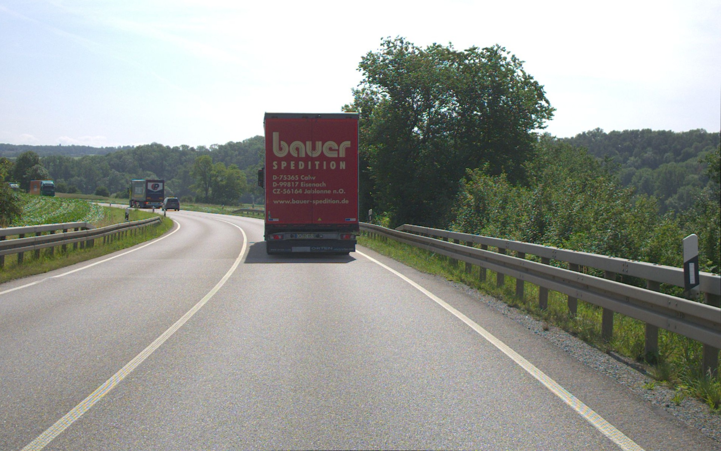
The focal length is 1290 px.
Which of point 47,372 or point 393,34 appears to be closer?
point 47,372

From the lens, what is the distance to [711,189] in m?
41.2

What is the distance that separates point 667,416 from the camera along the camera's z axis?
8928 mm

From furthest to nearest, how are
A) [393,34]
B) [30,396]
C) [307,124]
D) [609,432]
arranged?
[393,34] → [307,124] → [30,396] → [609,432]

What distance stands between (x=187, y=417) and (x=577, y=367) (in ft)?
13.6

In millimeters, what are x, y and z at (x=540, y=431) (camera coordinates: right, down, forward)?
(1182, 1355, 8347)

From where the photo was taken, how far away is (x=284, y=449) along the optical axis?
7.67 m

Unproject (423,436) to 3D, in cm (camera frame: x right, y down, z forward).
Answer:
(42, 136, 818)

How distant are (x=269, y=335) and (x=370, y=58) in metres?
47.7

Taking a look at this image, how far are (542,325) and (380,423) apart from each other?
23.5 feet

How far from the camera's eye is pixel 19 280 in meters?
23.6

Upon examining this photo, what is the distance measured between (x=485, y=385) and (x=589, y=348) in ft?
10.5

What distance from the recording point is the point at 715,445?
7900 millimetres

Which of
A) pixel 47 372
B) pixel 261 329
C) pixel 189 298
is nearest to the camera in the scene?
pixel 47 372

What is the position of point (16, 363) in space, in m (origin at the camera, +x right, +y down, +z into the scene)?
(-3.15, 1.30, 11.88)

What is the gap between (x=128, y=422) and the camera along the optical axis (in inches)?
345

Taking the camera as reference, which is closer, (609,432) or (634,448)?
(634,448)

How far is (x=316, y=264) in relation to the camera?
29.5 m

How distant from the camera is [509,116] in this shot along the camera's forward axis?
2343 inches

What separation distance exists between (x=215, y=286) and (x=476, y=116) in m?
37.1

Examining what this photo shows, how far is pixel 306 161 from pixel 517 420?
25.5m

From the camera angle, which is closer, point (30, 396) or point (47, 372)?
point (30, 396)

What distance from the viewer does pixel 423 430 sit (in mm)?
8351
